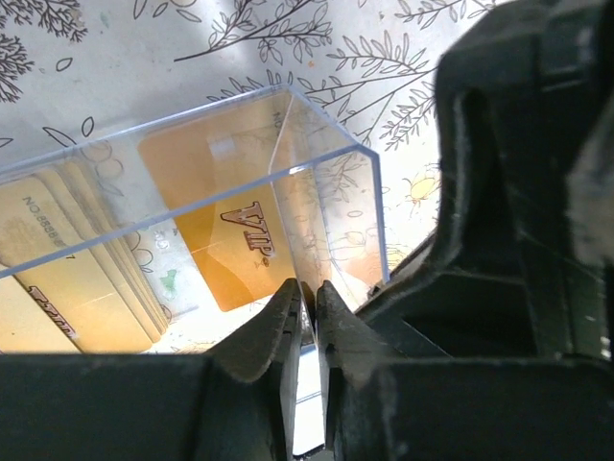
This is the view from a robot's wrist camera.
(1) Relative to the gold credit card at (13, 213), is steering to the right a move toward or away from it? Answer in JSON.
Solution: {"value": "away from"}
(2) If I rotate the picture 90 degrees clockwise, is the gripper below or above the gold credit card at (13, 213)? Answer in JSON.
Solution: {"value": "below"}
